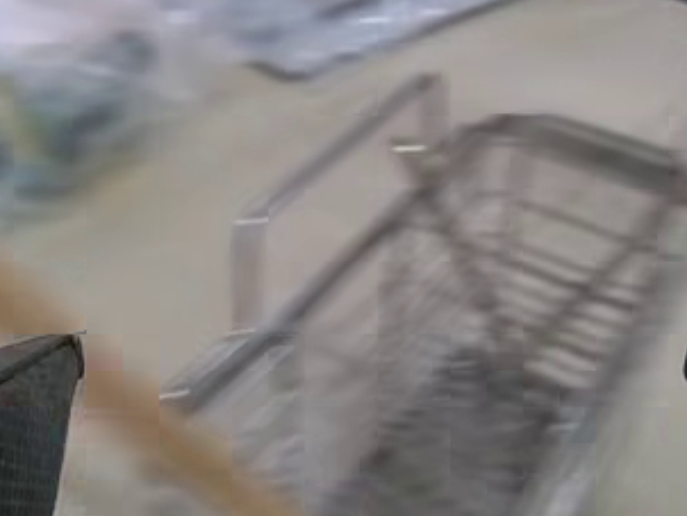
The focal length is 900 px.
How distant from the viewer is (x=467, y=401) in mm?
356

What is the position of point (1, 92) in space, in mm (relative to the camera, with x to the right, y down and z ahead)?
(-196, -95, 509)

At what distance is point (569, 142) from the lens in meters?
0.28

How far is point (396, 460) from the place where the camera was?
34.4 cm

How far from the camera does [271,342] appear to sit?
22.7 centimetres

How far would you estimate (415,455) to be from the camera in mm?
346

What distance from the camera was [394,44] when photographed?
2.369 ft

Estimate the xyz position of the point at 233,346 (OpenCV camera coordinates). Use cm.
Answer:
(-2.7, 2.2, 21.8)

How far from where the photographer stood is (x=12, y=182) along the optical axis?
500 millimetres

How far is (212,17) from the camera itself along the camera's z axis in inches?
24.93
